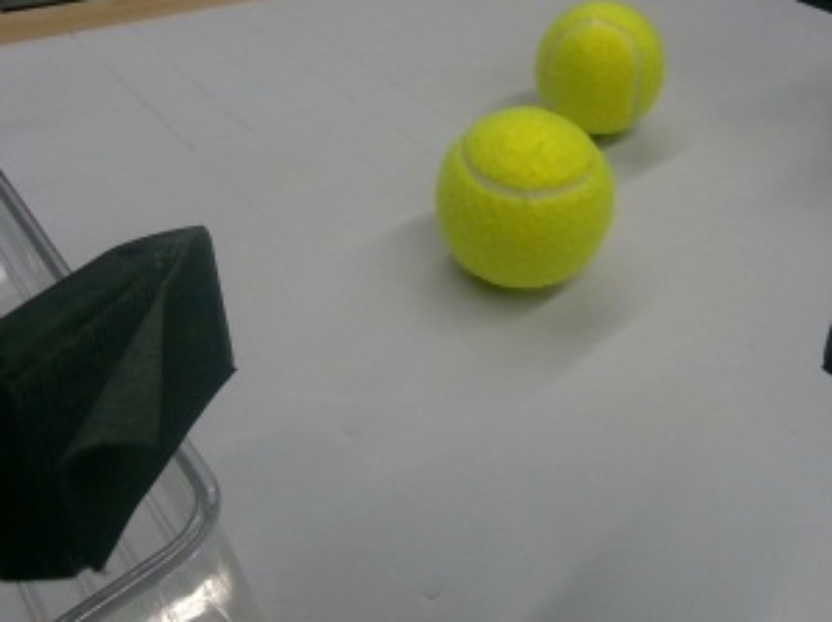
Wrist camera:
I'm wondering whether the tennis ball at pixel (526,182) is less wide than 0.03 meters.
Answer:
No
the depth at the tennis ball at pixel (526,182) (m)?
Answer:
Approximately 0.201 meters
